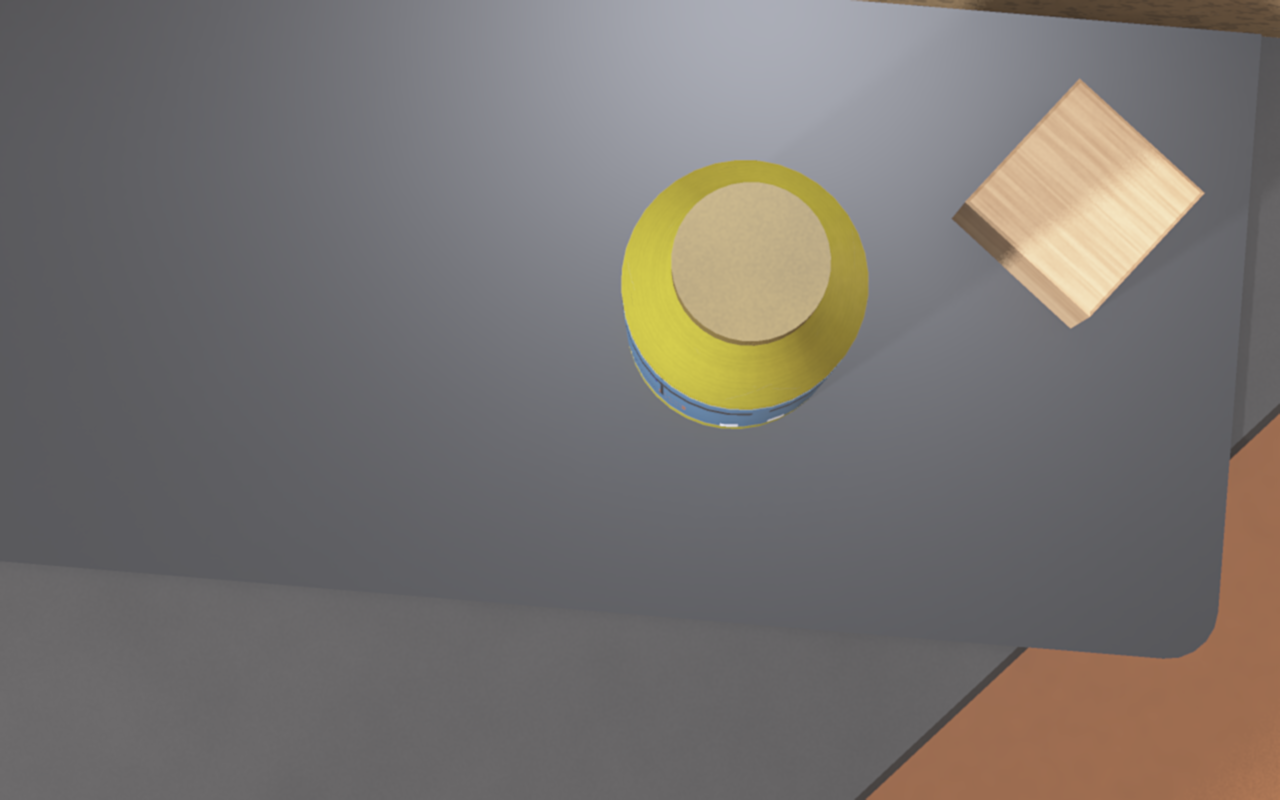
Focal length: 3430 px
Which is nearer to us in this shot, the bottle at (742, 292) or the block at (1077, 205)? Of the bottle at (742, 292) and the block at (1077, 205), the one in front from the camera's view is the bottle.
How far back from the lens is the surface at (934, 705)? The z-distance from the camera to the surface at (934, 705) is 797 millimetres.
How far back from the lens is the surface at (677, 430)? The scene depth at the surface at (677, 430) is 797 millimetres.
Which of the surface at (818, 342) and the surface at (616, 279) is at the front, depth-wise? When the surface at (818, 342) and the surface at (616, 279) are compared by distance to the camera, the closer is the surface at (818, 342).
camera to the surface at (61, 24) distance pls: In camera coordinates, the surface at (61, 24) has a depth of 803 millimetres.
